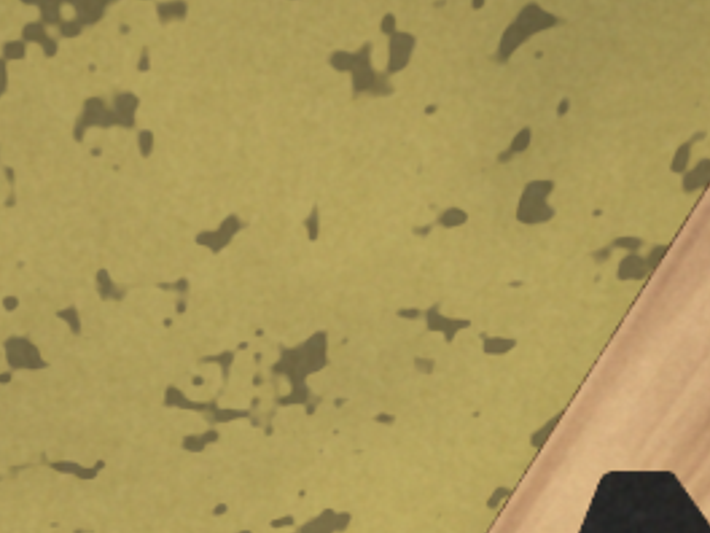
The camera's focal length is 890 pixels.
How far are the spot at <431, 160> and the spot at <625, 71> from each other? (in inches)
1.1 in

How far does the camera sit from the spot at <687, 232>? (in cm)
15.9 cm

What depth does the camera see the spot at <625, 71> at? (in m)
0.143 m

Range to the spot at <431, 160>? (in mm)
142 mm

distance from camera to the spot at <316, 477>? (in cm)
16.7 cm

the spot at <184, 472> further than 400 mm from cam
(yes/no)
no

